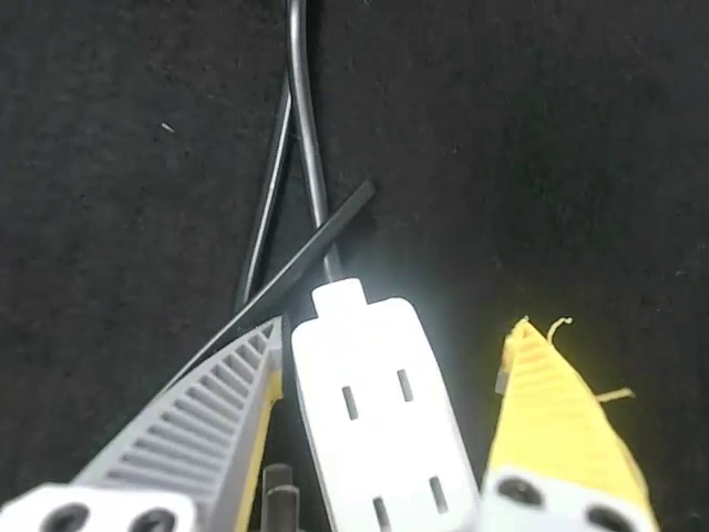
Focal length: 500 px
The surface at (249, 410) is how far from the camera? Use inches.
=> Depth: 3.8 in.
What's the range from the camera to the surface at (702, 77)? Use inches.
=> I'd say 6.5 in.
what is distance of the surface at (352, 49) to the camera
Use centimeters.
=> About 15.1 cm.
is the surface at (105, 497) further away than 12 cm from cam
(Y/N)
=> N
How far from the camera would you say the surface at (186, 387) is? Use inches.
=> Close to 3.8 in.
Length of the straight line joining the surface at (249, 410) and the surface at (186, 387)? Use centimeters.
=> Around 1.3 cm.
